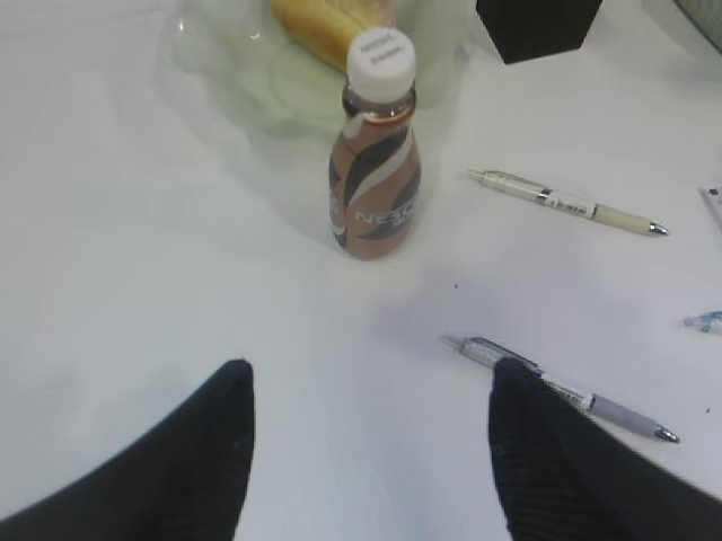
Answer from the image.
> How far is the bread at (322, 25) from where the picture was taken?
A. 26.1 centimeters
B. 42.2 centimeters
B.
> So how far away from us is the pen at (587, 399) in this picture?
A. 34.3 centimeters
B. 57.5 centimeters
A.
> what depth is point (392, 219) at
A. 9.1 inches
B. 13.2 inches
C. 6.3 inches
B.
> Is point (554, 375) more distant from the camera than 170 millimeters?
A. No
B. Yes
B.
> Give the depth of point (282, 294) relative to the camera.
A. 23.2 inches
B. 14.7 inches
B.
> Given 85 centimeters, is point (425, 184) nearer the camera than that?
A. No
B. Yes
B.
